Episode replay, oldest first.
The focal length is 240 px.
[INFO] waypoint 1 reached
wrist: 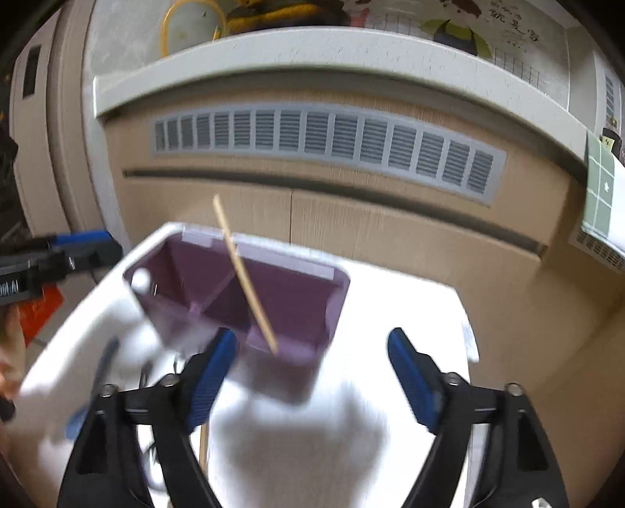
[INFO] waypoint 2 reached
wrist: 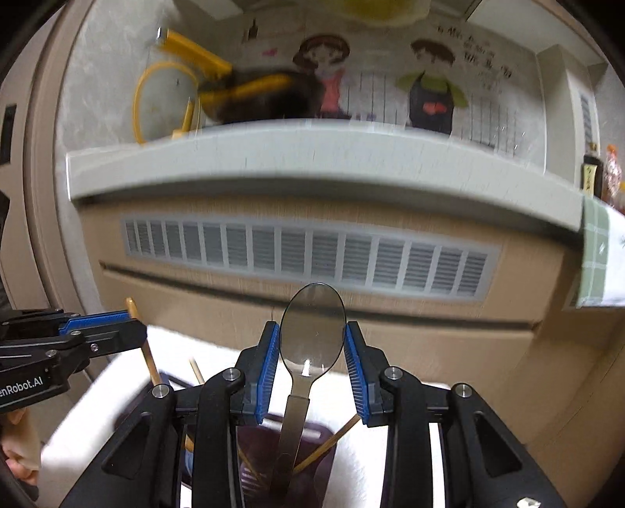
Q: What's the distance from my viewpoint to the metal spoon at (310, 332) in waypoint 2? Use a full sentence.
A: The depth of the metal spoon at (310, 332) in waypoint 2 is 129 mm.
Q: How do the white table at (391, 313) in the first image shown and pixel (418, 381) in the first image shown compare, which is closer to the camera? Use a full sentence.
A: Looking at the white table at (391, 313) in the first image shown and pixel (418, 381) in the first image shown, the camera sits closer to pixel (418, 381) in the first image shown.
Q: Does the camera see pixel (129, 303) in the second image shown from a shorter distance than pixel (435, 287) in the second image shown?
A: Yes.
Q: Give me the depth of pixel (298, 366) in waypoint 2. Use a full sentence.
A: Pixel (298, 366) in waypoint 2 has a depth from the camera of 124 mm.
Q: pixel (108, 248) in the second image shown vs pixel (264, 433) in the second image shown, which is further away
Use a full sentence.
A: Depth comparison of pixel (108, 248) in the second image shown and pixel (264, 433) in the second image shown: the farther is pixel (108, 248) in the second image shown.
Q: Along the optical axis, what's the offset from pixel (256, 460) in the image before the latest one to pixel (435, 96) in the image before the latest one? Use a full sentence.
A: The front-to-back separation from pixel (256, 460) in the image before the latest one back to pixel (435, 96) in the image before the latest one is 58 mm.
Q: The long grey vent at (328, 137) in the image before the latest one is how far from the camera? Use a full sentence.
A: Looking through the camera, the long grey vent at (328, 137) in the image before the latest one is about 283 mm away.
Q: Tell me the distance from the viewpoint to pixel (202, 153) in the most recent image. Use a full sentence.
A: The distance from the camera to pixel (202, 153) in the most recent image comes out to 236 mm.
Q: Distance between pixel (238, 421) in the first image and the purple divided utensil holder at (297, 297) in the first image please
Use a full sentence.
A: The segment joining pixel (238, 421) in the first image and the purple divided utensil holder at (297, 297) in the first image has a length of 131 mm.
